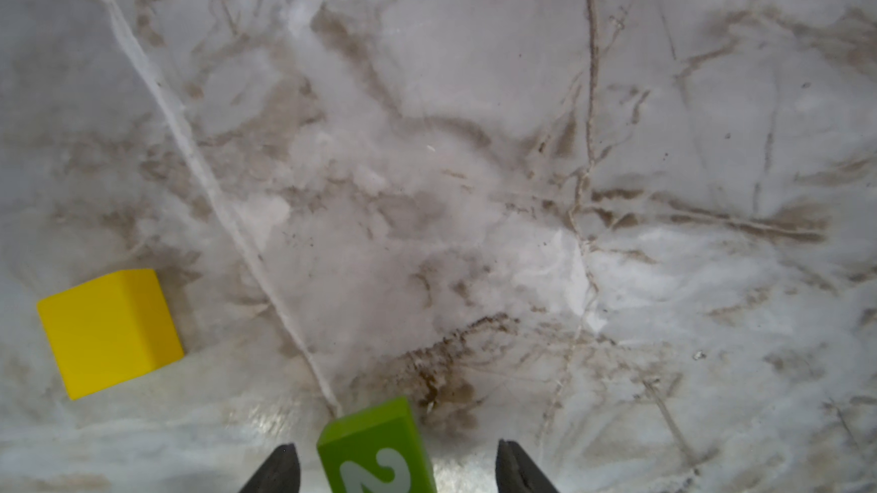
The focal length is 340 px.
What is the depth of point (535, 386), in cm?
11.7
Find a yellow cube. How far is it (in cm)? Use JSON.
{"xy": [109, 327], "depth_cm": 10.3}
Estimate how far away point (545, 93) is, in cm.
11.3
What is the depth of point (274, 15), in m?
0.113
